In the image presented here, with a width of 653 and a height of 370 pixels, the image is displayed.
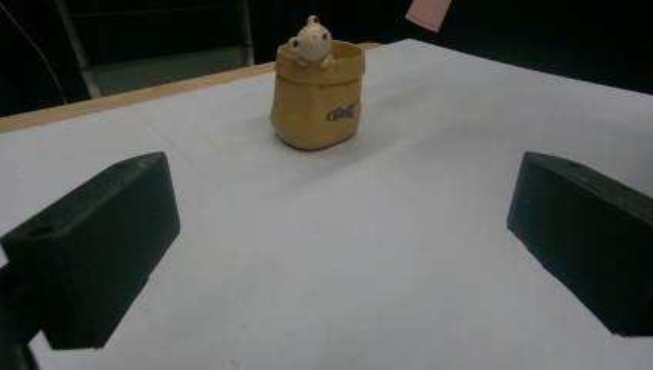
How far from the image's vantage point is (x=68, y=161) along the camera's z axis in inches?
10.54

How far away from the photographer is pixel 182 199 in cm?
23.4

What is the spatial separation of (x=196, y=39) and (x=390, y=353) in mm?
1779

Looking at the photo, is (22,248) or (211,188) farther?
(211,188)

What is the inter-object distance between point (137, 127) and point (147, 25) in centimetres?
145.2

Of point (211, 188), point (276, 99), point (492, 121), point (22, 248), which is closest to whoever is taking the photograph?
point (22, 248)

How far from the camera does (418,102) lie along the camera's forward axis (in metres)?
0.40

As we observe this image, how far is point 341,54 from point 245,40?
1.59 m

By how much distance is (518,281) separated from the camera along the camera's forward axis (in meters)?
0.19

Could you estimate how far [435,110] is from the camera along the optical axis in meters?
0.38

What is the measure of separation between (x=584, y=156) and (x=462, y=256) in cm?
20.5

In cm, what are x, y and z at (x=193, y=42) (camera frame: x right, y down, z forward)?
(-64.1, -69.1, 160.9)

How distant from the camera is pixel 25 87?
1286mm

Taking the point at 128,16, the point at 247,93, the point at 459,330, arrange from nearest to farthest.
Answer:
the point at 459,330
the point at 247,93
the point at 128,16

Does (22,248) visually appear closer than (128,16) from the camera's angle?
Yes

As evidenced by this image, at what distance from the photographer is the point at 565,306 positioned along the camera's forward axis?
6.95 inches

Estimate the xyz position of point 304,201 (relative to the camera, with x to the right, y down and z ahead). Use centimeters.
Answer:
(-1.5, 1.2, 23.9)

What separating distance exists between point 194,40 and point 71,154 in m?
1.55

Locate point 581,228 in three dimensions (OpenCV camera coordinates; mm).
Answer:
(50, 9, 64)

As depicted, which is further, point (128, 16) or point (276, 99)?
point (128, 16)

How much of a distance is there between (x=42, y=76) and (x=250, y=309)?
1.63 metres

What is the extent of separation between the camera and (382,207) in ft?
0.78

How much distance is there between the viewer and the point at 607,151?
31.9cm
